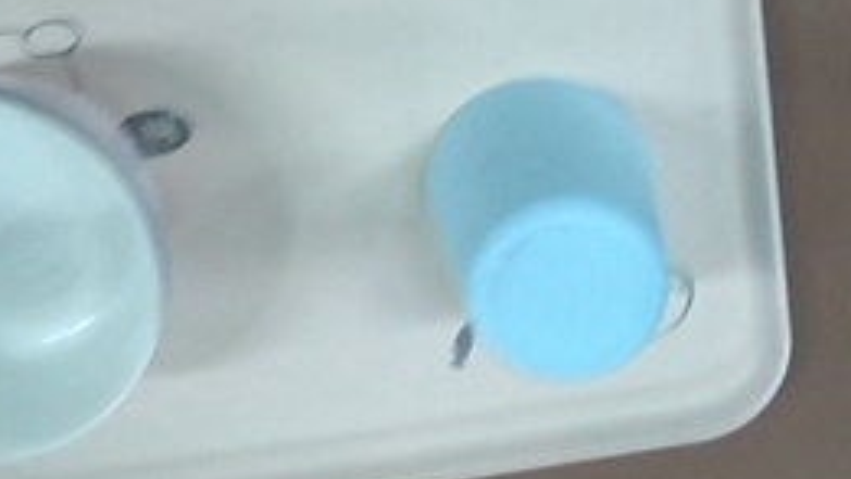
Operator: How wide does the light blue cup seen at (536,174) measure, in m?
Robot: 0.059 metres
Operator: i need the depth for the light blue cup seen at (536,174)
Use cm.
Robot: 35.8 centimetres
